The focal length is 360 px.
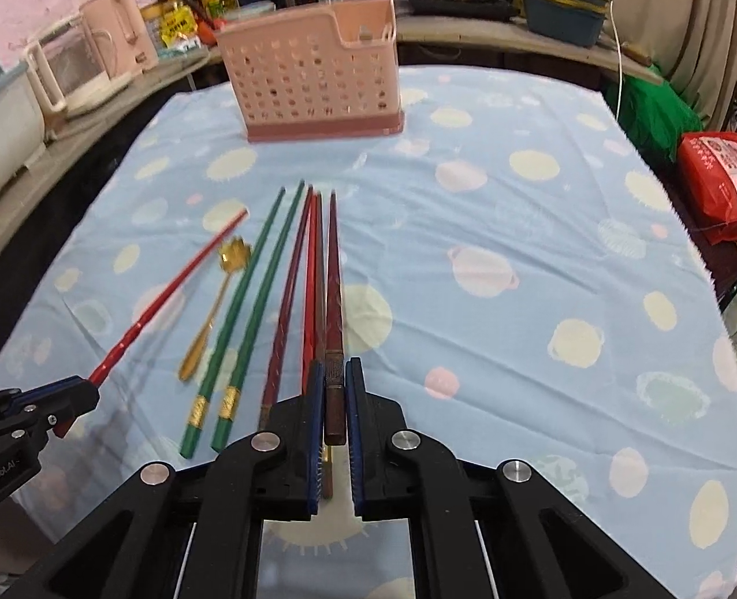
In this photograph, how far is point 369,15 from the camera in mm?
288

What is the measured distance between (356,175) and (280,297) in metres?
0.14

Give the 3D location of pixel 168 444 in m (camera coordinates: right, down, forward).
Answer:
(-0.119, 0.090, 0.180)

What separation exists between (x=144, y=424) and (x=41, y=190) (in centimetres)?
39.6

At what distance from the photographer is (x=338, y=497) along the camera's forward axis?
0.529 ft

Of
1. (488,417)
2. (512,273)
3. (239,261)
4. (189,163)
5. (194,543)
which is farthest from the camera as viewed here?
(189,163)

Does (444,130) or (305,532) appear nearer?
(305,532)

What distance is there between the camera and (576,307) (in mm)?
211

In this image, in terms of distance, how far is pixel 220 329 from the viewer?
22.6cm

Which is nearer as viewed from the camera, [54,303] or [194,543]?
[194,543]

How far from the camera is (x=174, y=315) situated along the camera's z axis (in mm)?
237

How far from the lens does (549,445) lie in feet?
0.54

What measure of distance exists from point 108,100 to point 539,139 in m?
0.74

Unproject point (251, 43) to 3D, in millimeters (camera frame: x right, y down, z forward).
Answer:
(-111, -255, 276)

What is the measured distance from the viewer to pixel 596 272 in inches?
8.86

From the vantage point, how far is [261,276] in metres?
0.25

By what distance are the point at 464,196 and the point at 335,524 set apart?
25.3cm
